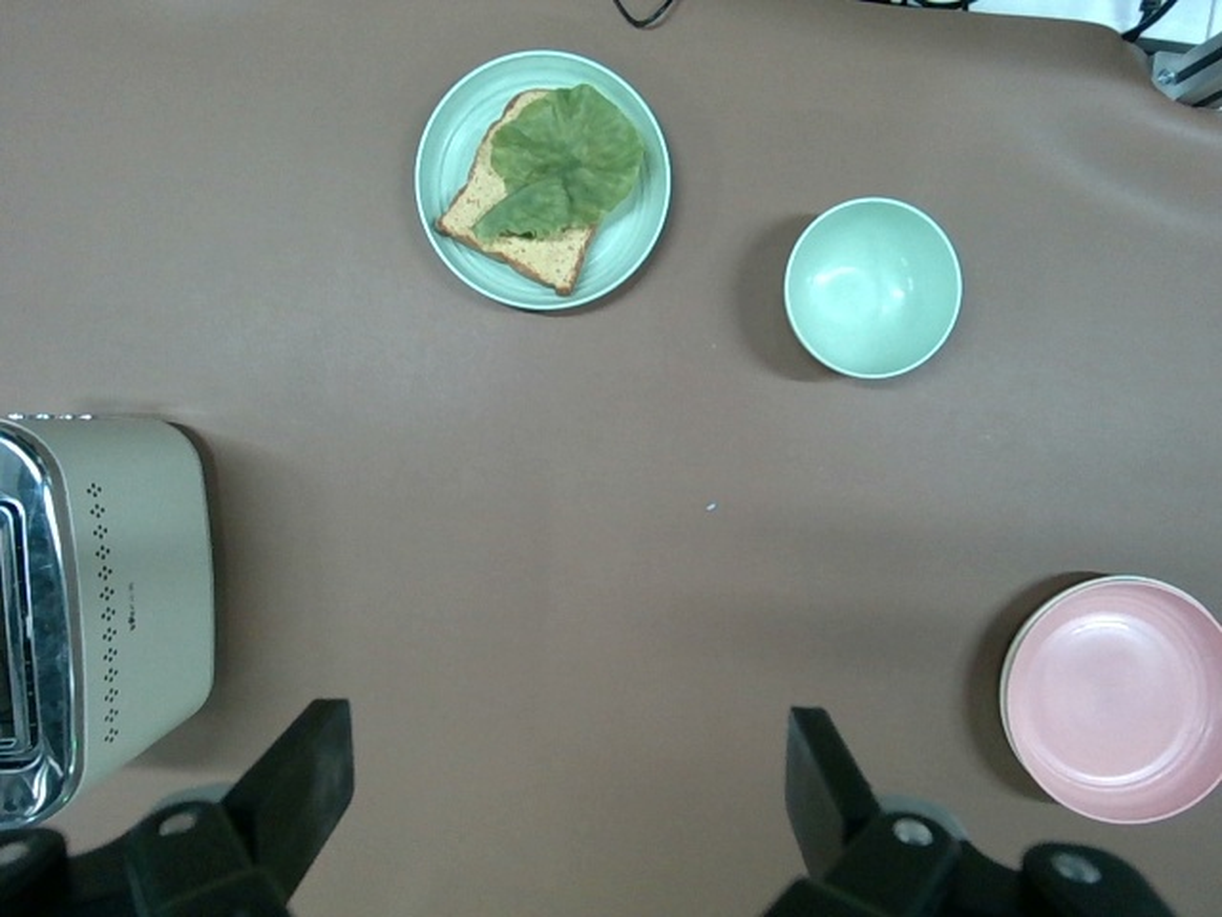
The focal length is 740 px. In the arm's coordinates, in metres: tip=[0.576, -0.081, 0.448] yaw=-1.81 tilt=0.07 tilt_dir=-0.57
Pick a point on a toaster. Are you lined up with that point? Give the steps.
Toaster: pixel (107, 629)
Where the gripper would land: (593, 530)
Error right in the image: about -0.309 m
Error up in the image: about -0.042 m
Image right, in the arm's axes = (cos(yaw), sin(yaw)) = (cos(-1.81), sin(-1.81)) = (-0.237, -0.972)
Image up, in the arm's axes = (-sin(yaw), cos(yaw)) = (0.972, -0.237)
Move = error right * image right + error up * image up = -0.309 * (-0.237, -0.972) + (-0.042) * (0.972, -0.237) = (0.032, 0.310) m
New position = tip + move = (0.576, -0.081) + (0.032, 0.310) = (0.608, 0.229) m
Distance to move = sqrt(0.032^2 + 0.310^2) = 0.312 m
Lined up (within 0.02 m)? 0.312 >= 0.02, so no
